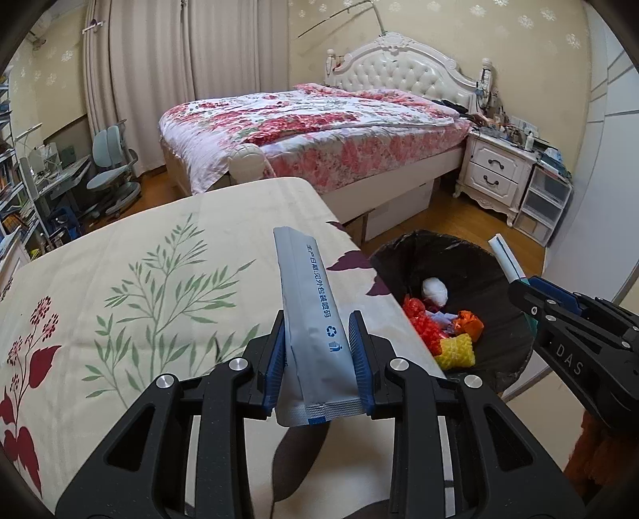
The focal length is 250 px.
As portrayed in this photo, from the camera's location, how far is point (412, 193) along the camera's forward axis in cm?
129.6

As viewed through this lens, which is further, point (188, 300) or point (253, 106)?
point (253, 106)

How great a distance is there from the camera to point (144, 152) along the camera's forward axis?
2.01 meters

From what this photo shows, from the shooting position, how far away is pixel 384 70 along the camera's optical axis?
1.83 m

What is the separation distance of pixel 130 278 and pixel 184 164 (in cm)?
68.1

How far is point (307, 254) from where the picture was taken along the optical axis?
0.387 ft

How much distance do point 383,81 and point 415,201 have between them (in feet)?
4.91

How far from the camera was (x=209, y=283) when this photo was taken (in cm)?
21.1

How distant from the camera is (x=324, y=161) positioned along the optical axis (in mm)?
722

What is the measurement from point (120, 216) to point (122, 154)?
628 mm

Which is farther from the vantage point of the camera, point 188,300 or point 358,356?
point 188,300

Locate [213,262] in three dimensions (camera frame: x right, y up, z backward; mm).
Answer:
(-108, -5, -232)

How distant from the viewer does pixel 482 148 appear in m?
1.31

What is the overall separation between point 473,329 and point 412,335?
0.19 metres

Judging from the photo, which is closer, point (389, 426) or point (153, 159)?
point (389, 426)

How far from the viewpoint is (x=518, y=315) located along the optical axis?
0.872 feet

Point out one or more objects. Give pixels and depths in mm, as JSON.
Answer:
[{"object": "bin", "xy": [475, 256], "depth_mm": 356}, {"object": "pink floral cover", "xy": [319, 123], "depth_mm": 739}, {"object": "long grey foil packet", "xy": [310, 304], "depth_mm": 105}, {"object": "floral-covered table", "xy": [168, 256], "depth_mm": 238}]

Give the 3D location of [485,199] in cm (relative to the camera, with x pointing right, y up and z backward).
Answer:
(121.0, 42.9, -148.7)
